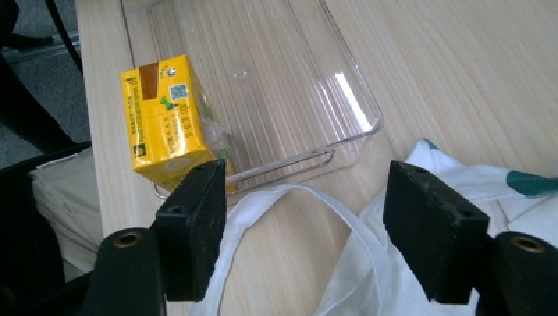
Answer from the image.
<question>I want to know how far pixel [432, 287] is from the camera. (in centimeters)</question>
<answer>7.5</answer>
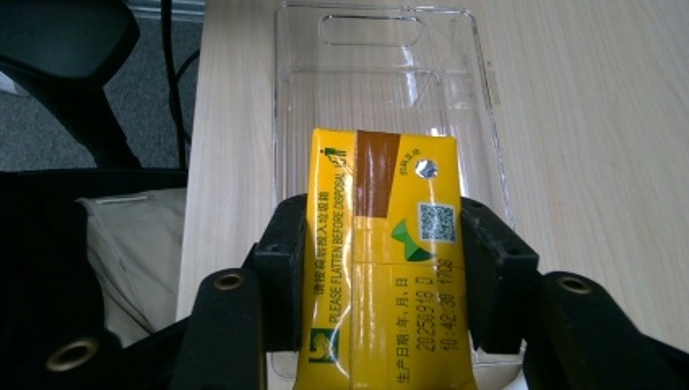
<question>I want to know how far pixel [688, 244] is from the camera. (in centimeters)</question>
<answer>31.7</answer>
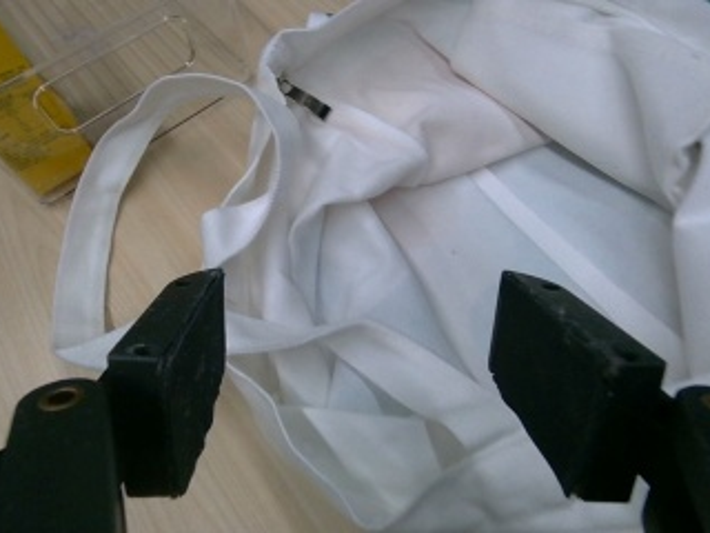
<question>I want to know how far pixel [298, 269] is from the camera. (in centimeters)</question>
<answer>22.2</answer>
